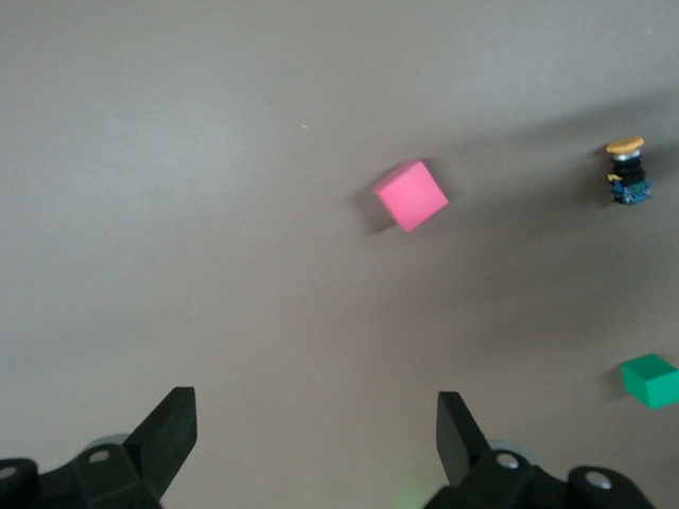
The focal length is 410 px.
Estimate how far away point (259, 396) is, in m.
0.60
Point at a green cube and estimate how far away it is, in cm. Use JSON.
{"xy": [651, 379], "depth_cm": 56.7}
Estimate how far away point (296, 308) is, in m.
0.56
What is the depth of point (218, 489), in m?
0.64
